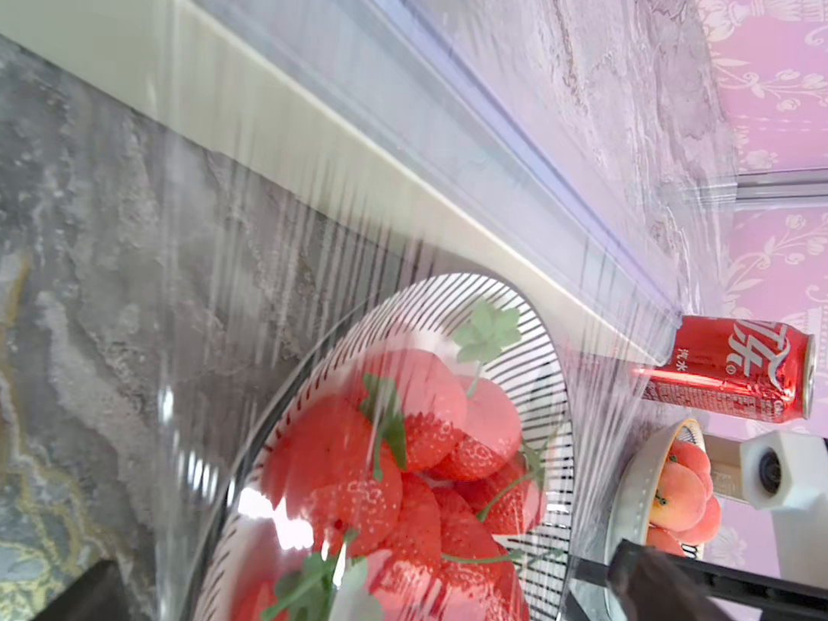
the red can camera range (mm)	348
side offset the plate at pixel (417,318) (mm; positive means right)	13
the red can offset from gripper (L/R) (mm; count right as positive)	247
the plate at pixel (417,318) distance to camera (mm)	179
